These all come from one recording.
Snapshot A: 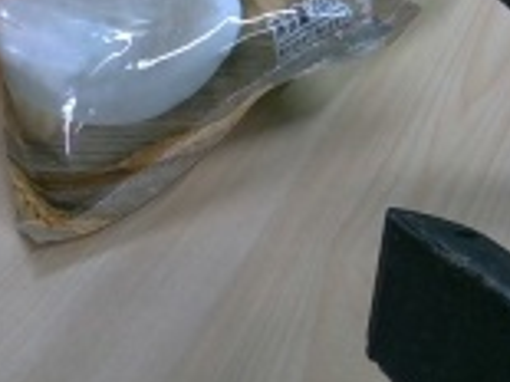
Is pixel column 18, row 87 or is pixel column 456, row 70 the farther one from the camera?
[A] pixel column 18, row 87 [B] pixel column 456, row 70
B
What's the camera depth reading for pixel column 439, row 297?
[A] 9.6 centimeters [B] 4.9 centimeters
A
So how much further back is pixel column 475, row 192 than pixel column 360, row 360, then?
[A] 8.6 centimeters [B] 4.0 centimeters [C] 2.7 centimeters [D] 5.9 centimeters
D
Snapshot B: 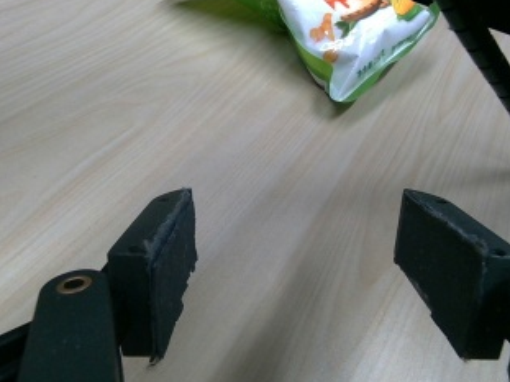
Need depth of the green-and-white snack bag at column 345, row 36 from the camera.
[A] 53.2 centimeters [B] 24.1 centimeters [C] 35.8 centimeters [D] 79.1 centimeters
B
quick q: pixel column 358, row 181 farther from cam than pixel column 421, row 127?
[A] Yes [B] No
B
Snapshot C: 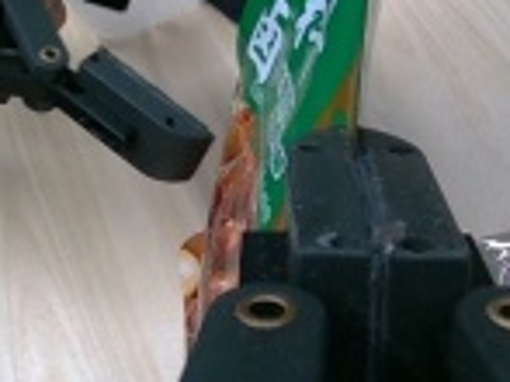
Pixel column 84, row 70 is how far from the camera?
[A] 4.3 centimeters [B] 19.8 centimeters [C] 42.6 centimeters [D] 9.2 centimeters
B
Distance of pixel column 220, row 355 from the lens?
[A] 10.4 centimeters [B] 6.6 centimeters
B
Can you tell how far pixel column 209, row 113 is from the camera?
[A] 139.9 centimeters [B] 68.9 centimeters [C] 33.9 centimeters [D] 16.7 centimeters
C
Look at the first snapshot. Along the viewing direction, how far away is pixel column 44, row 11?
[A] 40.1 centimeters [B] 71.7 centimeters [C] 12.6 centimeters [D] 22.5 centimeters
D
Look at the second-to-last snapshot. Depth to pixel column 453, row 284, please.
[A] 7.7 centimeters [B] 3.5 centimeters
A
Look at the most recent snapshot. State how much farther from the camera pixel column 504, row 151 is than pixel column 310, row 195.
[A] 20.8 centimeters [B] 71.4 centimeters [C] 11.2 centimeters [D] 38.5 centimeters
A
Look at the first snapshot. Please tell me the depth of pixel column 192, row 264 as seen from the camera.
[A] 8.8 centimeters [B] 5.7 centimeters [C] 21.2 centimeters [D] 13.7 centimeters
C
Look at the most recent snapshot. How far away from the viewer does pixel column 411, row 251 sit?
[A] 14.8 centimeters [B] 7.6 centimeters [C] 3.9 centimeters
B
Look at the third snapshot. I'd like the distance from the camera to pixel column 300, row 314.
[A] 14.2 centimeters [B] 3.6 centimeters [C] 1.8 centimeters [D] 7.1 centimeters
D
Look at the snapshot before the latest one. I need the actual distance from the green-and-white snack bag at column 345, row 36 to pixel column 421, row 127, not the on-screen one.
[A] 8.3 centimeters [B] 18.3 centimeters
A
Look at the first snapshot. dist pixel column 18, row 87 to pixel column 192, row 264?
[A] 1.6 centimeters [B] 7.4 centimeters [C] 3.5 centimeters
B
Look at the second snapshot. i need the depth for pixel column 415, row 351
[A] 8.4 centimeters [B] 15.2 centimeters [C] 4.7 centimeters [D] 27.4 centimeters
B
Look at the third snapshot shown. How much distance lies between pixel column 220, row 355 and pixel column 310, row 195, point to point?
2.8 centimeters
